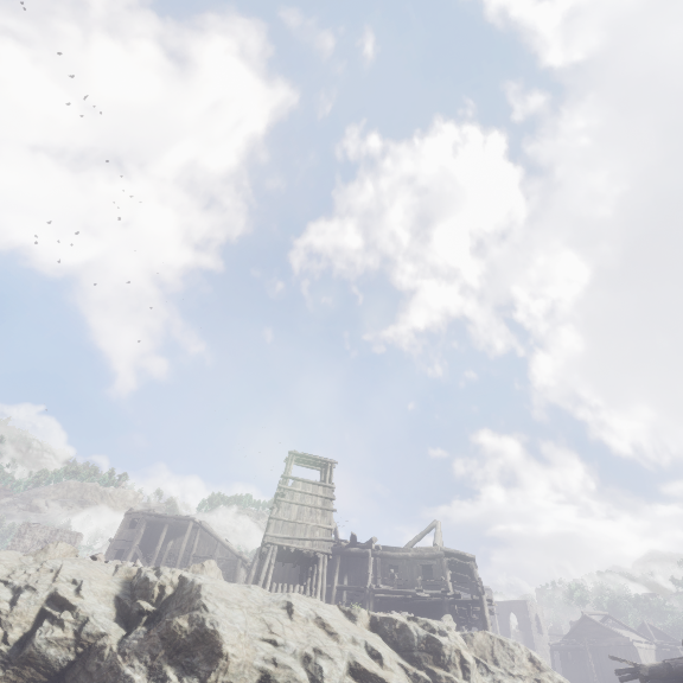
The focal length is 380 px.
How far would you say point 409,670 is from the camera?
41.8 feet

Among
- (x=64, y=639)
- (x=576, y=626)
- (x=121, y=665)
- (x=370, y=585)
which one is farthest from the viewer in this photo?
(x=576, y=626)

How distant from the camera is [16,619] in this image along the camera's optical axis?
1092 cm

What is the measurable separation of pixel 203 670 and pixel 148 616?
3.06 metres

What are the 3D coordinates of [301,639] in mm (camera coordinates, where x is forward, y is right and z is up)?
(11444, -1199, -9504)

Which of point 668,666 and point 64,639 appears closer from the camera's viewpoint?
point 64,639

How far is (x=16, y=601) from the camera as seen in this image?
11.2 m

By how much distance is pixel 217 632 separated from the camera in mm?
9886

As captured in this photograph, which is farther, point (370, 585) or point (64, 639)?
point (370, 585)

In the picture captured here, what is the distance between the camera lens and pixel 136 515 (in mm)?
37449

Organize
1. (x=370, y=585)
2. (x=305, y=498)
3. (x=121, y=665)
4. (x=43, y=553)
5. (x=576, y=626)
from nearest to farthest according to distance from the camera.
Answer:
(x=121, y=665)
(x=43, y=553)
(x=305, y=498)
(x=370, y=585)
(x=576, y=626)

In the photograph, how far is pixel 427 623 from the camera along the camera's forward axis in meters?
14.2

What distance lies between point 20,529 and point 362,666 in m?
48.4

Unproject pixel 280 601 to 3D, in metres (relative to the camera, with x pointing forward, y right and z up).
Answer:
(12.66, -2.05, -9.17)

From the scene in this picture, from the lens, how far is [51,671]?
33.7 feet

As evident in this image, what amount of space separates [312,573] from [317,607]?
10130mm

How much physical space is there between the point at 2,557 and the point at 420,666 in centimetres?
1482

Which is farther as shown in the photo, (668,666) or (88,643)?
(668,666)

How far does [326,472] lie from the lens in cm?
2399

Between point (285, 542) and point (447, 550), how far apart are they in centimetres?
1275

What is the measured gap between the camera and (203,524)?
38.4 metres

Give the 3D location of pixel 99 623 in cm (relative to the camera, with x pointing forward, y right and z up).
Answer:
(1103, -708, -851)

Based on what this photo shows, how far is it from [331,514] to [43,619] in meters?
13.8
